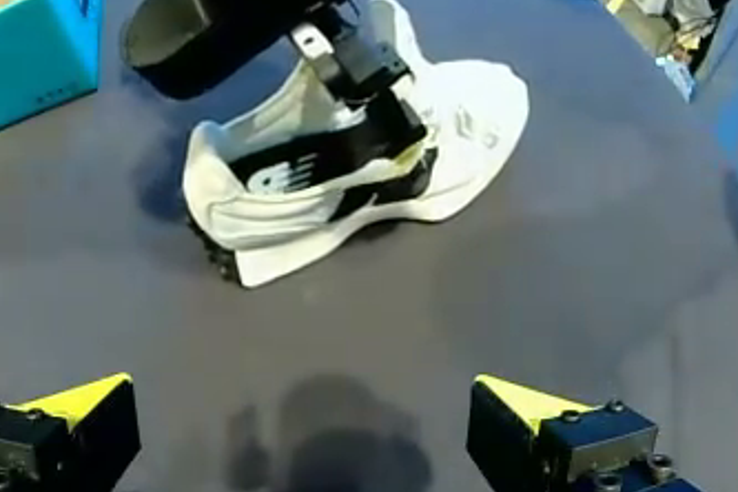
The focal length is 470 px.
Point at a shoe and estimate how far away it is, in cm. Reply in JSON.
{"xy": [273, 207], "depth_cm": 28.6}
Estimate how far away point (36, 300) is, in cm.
34.6
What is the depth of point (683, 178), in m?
0.360
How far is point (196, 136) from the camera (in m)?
0.275
